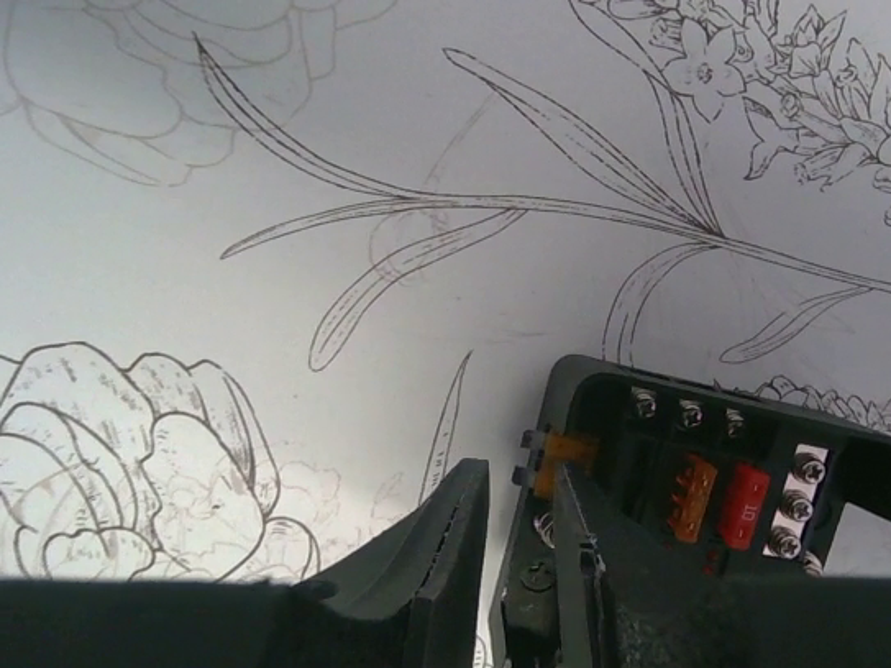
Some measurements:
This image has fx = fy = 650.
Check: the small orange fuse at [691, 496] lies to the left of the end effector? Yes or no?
no
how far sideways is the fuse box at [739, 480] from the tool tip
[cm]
right by 6 cm
